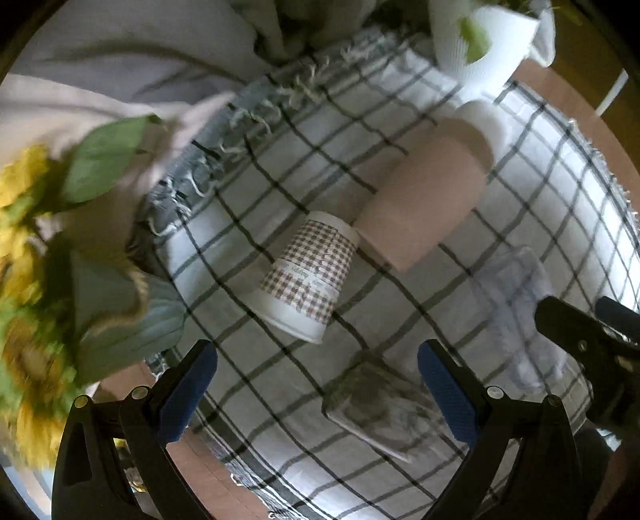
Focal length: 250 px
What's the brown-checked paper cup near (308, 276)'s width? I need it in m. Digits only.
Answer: 0.055
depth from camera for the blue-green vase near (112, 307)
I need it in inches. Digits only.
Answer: 6.1
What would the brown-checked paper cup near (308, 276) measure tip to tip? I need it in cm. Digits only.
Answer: 9.6
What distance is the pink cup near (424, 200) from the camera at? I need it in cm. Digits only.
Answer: 16.2
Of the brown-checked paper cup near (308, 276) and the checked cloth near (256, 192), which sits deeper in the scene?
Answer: checked cloth
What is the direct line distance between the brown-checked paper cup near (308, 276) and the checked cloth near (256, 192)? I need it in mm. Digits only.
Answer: 144
